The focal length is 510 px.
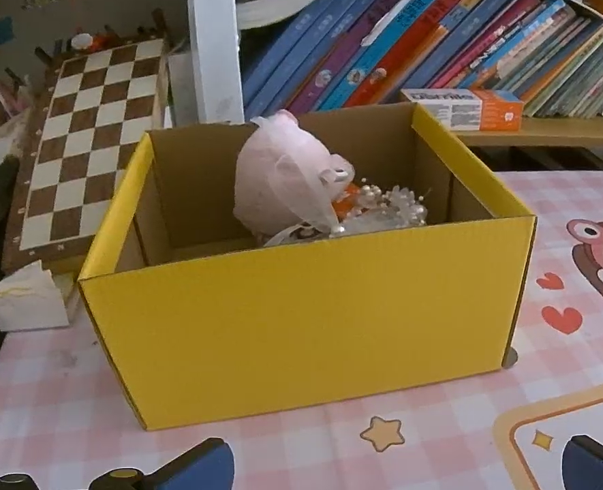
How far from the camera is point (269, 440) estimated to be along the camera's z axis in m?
0.285

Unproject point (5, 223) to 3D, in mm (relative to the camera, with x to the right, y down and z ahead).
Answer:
(-298, -32, 448)

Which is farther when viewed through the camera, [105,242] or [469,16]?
[469,16]

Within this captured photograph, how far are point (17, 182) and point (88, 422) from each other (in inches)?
10.60

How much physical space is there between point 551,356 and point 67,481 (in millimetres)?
336

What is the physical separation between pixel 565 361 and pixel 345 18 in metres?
0.448

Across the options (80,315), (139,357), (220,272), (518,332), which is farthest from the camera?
(80,315)

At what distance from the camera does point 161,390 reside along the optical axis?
27.8cm

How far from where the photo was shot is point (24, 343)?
0.379m

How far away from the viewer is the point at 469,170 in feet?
1.062

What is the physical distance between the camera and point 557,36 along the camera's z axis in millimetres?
586

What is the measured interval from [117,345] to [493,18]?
560 mm

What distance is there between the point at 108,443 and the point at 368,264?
0.652 feet

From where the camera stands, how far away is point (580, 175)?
0.569m

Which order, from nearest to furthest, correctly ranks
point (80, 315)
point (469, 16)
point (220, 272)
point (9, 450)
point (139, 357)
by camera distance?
point (220, 272), point (139, 357), point (9, 450), point (80, 315), point (469, 16)

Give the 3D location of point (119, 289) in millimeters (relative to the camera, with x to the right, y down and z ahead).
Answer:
(-90, 19, 239)

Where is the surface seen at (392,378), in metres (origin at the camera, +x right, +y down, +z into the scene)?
(0.055, 0.081, 0.298)

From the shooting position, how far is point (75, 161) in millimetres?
455

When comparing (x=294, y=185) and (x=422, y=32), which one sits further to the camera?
(x=422, y=32)

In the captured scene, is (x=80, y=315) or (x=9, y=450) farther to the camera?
(x=80, y=315)

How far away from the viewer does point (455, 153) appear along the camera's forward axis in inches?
13.67

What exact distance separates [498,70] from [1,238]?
1.991 ft

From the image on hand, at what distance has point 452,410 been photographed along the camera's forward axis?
0.290 m
